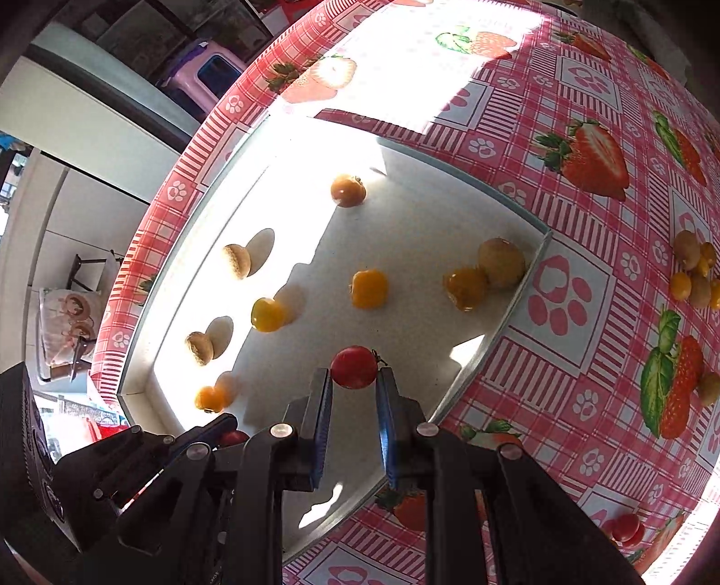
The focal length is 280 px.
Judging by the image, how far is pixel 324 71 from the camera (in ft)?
0.712

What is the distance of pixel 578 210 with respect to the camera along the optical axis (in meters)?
0.132

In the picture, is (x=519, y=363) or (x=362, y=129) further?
(x=362, y=129)

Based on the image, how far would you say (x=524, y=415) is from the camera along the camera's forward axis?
123 millimetres

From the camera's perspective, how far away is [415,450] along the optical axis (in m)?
0.071

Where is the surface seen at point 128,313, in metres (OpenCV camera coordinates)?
(-0.214, 0.016, 0.194)

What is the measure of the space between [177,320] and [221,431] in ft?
0.365

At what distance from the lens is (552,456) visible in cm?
11.1

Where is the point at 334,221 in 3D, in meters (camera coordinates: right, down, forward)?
(-0.016, -0.046, 0.176)

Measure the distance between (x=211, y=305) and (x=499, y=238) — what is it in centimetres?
20.0

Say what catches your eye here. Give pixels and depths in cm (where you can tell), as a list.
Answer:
- pink stool (209, 74)
- bright red tomato (354, 366): 11.4 cm

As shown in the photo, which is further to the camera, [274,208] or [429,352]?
[274,208]

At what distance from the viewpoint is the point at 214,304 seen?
193mm

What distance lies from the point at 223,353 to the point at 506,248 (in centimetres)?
19.2

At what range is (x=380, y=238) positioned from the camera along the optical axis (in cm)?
16.5

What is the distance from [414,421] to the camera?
83mm

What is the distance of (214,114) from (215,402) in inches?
9.13

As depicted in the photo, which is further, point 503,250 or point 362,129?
point 362,129
